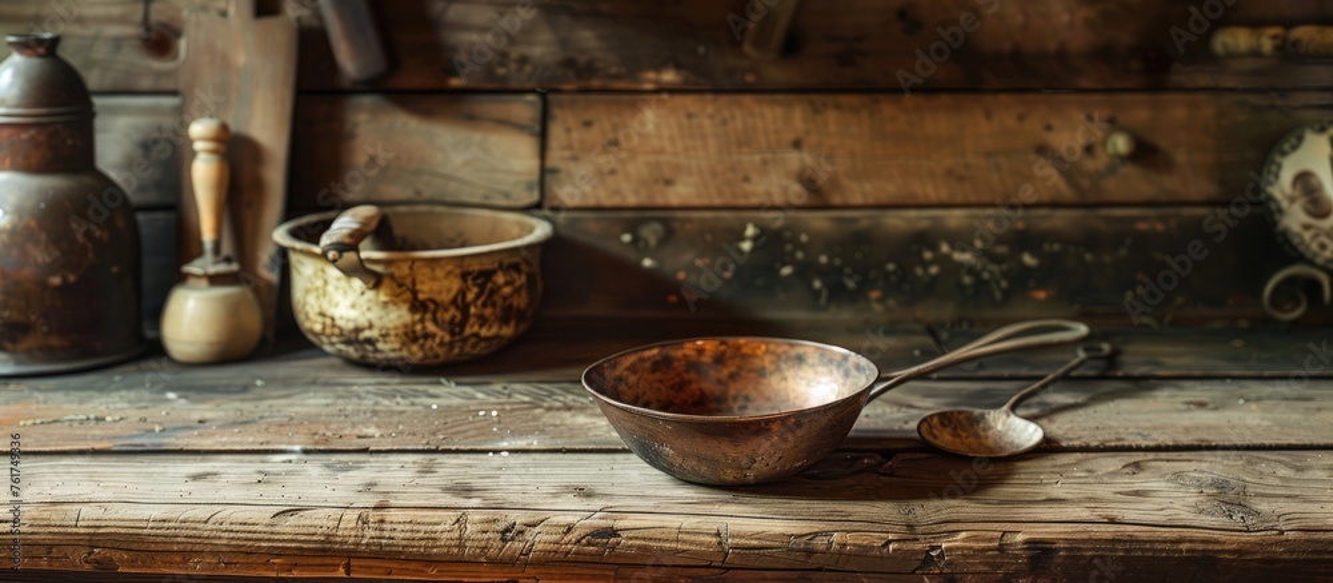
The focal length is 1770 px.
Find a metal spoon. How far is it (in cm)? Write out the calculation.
Pixel: (997, 420)
Edges: (940, 448), (1115, 351)
Size in pixels = sqrt((1115 - 940)^2 + (448 - 351)^2) = 200 px
Physical size ≈ 14.2 cm
Depth = focal length * physical size / size in pixels = 1770 * 14.2 / 200 = 125.7 cm
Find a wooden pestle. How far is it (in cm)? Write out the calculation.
Pixel: (209, 278)
Edges: (209, 118), (212, 360)
Size in pixels = sqrt((212 - 209)^2 + (360 - 118)^2) = 242 px
Physical size ≈ 19.3 cm
Depth = focal length * physical size / size in pixels = 1770 * 19.3 / 242 = 141.2 cm
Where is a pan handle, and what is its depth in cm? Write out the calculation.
Pixel: (989, 350)
Edges: (867, 398), (1083, 323)
Size in pixels = sqrt((1083 - 867)^2 + (398 - 323)^2) = 229 px
Physical size ≈ 17.5 cm
Depth = focal length * physical size / size in pixels = 1770 * 17.5 / 229 = 135.3 cm
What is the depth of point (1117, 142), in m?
1.494
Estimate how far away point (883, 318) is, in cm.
153.4
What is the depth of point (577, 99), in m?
1.498
